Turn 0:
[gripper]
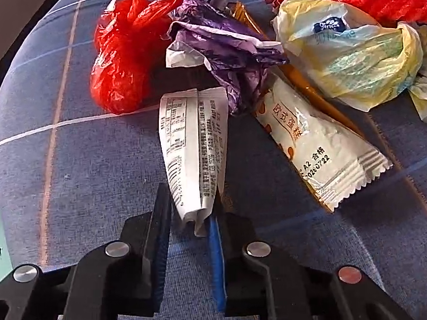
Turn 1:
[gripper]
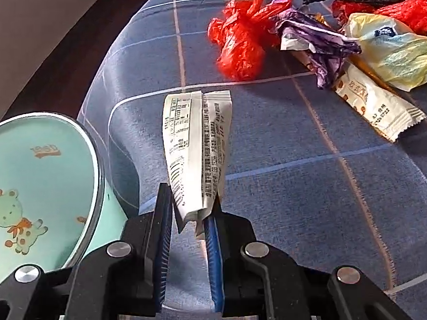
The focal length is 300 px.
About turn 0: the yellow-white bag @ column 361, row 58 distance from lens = 0.13m
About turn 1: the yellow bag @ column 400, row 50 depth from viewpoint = 0.19m
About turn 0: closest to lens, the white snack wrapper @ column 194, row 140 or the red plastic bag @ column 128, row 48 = the white snack wrapper
